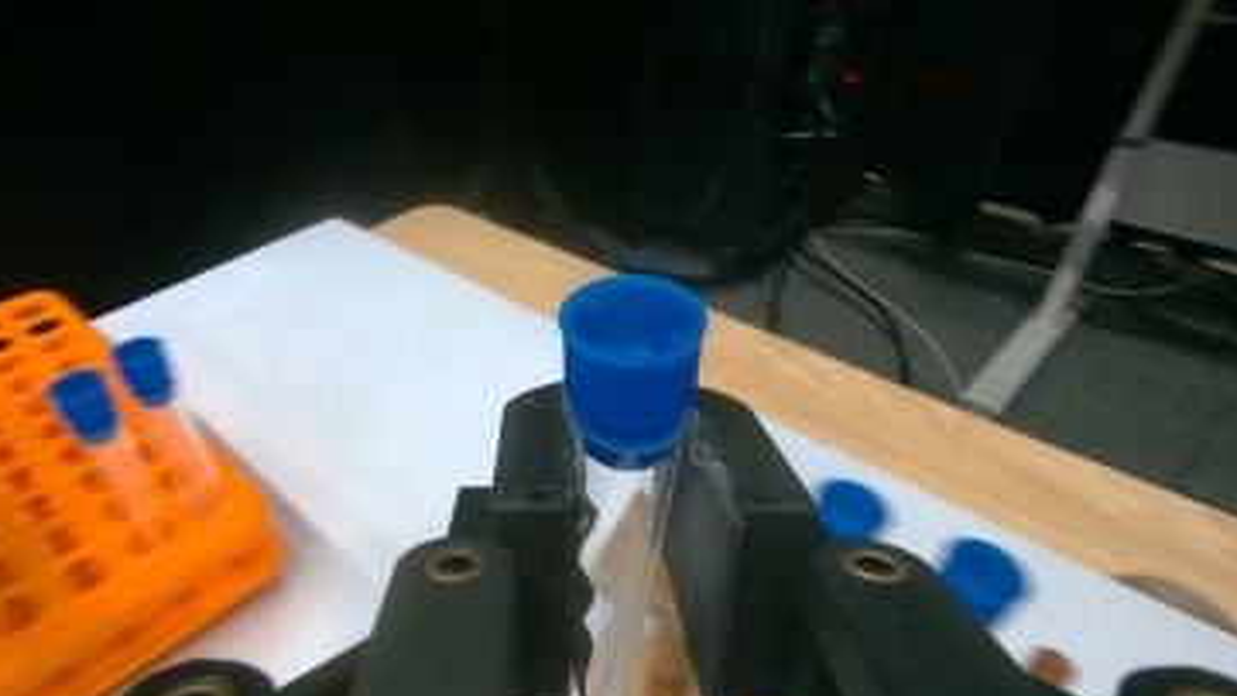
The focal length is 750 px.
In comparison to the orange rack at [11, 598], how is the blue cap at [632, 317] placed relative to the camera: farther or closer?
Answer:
Closer.
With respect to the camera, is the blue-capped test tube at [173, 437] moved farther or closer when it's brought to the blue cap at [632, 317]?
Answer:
Closer.
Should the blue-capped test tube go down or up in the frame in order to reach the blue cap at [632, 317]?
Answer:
Up.
